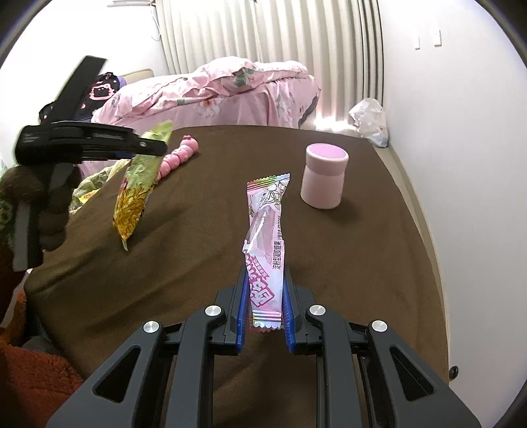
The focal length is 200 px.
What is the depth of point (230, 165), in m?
0.326
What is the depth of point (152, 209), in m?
0.245
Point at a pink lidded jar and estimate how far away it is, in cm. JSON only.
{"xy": [324, 176], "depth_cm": 21.4}
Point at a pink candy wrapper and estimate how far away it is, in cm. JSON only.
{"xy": [265, 250], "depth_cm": 10.9}
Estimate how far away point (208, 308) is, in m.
0.077
